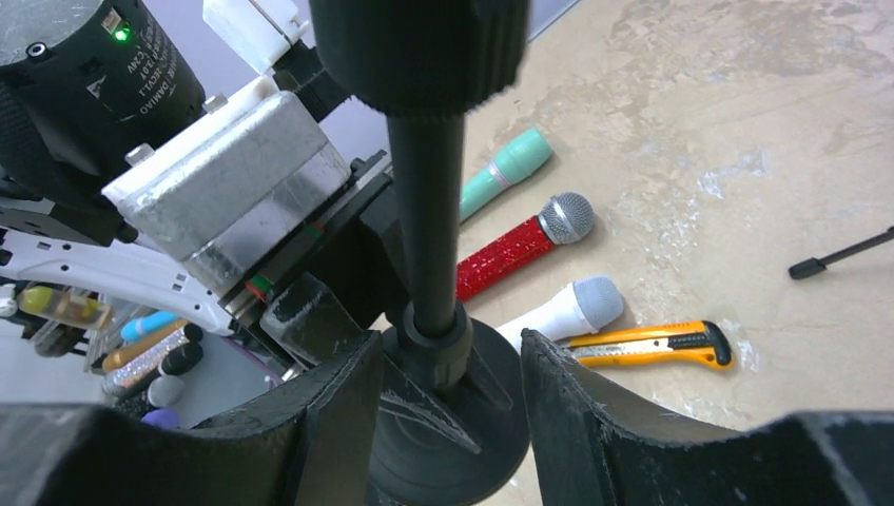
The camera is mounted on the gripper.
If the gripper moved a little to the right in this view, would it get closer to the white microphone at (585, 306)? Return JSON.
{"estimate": "yes"}
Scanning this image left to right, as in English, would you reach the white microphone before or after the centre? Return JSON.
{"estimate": "after"}
